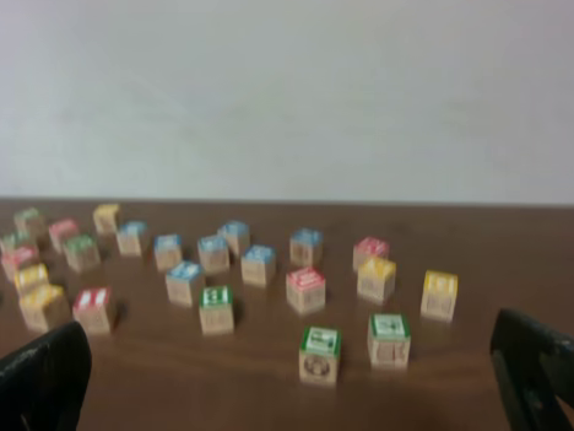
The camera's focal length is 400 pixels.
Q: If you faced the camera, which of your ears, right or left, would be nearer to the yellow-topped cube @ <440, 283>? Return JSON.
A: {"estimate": "left"}
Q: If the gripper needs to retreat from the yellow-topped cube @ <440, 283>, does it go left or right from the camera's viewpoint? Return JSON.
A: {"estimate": "left"}
